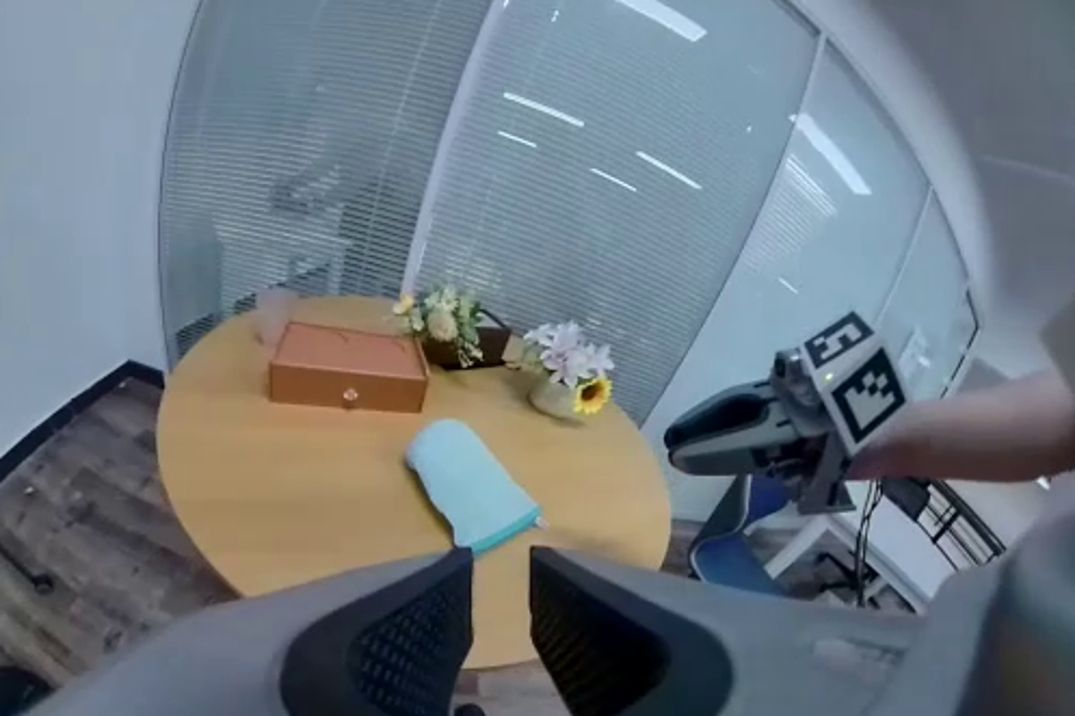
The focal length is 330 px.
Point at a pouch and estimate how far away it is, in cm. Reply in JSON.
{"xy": [466, 479], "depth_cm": 42.8}
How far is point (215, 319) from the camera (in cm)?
107.2
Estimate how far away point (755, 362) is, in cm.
132.1
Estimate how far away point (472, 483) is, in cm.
43.0
